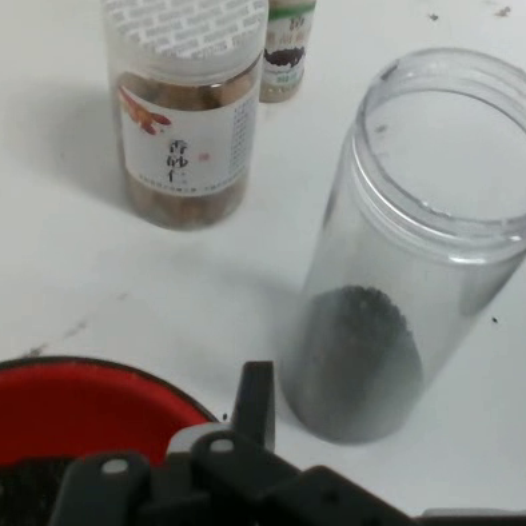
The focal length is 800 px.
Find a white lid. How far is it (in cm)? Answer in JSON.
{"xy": [184, 26], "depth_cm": 30.3}
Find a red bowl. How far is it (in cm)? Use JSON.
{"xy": [4, 413], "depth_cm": 29.7}
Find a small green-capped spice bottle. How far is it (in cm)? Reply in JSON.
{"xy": [298, 6], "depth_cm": 39.0}
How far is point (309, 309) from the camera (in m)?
0.301
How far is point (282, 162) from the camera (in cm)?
42.7
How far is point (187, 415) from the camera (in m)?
0.292
